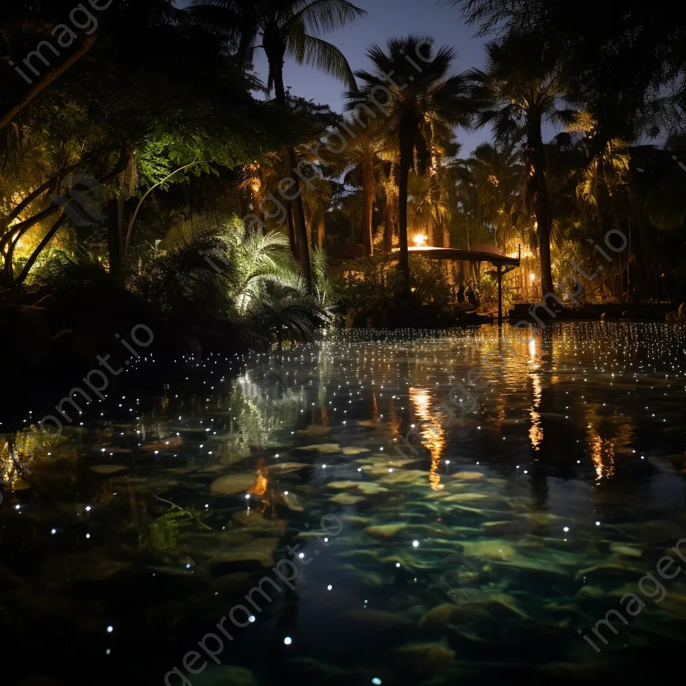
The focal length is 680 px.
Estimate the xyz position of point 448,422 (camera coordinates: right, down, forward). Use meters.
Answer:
(1.13, 0.85, 7.28)

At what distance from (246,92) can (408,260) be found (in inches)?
801

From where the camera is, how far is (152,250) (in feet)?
63.5

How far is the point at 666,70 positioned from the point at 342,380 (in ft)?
20.6

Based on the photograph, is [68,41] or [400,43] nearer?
[68,41]

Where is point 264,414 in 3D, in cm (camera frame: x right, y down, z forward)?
(-92, 83, 795)

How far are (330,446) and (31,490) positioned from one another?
2477mm

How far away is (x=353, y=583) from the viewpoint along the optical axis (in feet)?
10.8

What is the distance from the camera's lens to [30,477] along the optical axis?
516 centimetres

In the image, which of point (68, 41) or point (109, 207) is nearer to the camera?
point (68, 41)

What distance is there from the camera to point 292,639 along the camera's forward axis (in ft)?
9.19

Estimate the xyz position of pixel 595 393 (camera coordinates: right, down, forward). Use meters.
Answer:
(3.39, 0.68, 9.14)

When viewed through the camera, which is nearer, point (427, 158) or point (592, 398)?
point (592, 398)

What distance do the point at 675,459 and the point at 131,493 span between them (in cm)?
420

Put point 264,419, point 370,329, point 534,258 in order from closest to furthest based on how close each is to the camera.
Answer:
point 264,419 → point 370,329 → point 534,258

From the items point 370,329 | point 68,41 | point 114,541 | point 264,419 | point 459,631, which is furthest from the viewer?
point 370,329

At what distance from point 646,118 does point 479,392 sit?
14.4ft

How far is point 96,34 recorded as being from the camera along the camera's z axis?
9.20 metres

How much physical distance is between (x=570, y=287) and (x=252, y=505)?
4006cm

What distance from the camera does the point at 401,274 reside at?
29188 millimetres

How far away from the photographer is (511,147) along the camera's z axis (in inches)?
1442

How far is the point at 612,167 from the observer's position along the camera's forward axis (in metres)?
33.5

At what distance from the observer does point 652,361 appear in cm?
1298
